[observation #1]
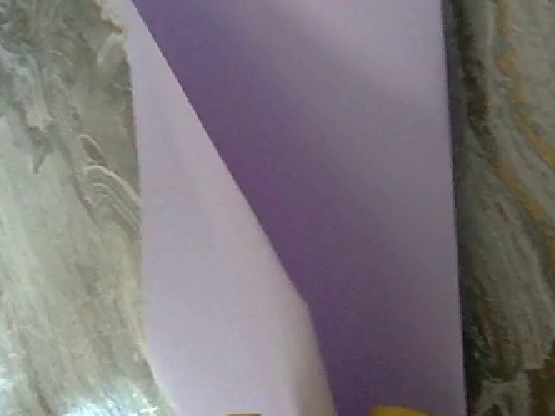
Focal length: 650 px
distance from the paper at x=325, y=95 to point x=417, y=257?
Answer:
1.2 inches
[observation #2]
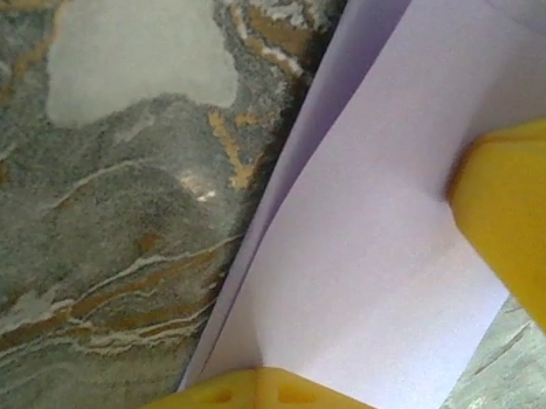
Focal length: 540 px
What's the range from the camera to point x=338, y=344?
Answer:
4.1 inches
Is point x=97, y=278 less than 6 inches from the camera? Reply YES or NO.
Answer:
YES
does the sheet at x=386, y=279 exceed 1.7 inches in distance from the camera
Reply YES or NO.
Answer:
YES
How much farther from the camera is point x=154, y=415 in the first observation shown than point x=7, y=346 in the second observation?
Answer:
4.7 inches
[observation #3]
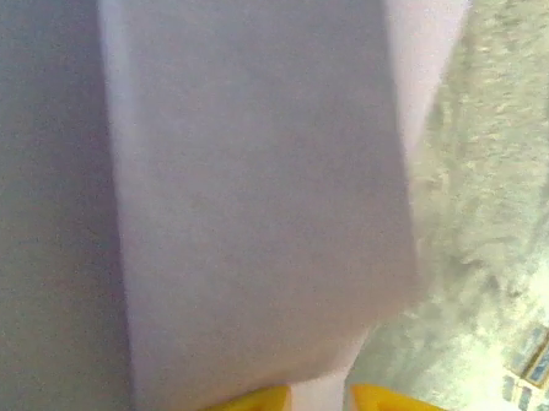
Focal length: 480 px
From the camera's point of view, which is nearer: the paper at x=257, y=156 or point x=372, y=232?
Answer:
the paper at x=257, y=156
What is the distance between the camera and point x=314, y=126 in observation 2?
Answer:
2.8 inches
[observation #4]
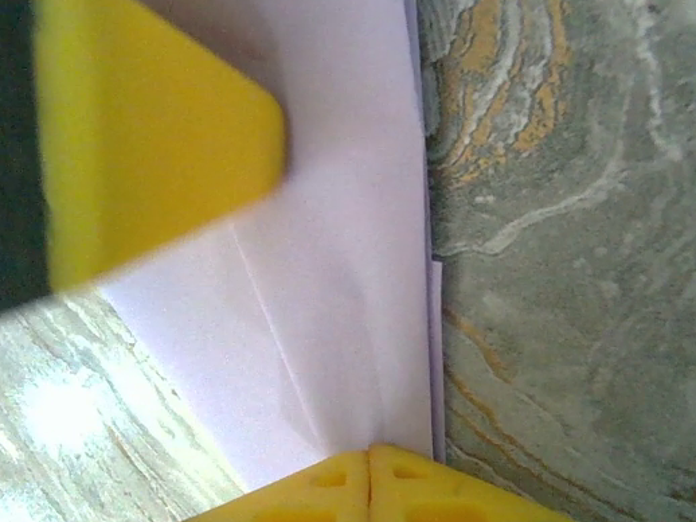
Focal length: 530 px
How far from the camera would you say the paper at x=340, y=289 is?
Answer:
3.4 inches
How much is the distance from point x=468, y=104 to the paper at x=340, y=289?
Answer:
1.4 inches
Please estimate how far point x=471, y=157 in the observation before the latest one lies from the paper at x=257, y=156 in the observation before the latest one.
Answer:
3.1 inches
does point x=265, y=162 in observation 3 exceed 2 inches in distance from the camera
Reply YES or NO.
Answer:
YES
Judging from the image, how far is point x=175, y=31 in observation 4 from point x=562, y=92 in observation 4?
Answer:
1.8 inches
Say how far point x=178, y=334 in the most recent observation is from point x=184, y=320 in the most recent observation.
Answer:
0.2 inches
